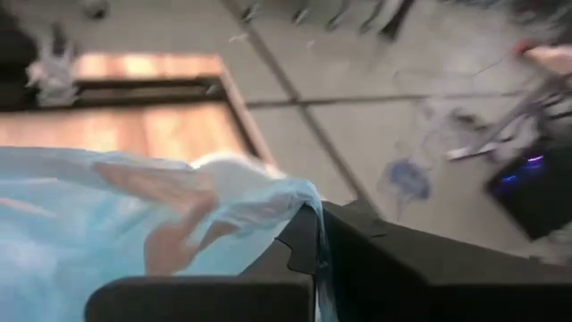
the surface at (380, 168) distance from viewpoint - 194.6 cm
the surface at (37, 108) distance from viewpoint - 50.9 cm
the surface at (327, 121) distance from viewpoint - 211.6 cm
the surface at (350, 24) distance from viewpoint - 357.5 cm
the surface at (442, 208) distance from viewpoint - 187.5 cm
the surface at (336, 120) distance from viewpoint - 216.1 cm
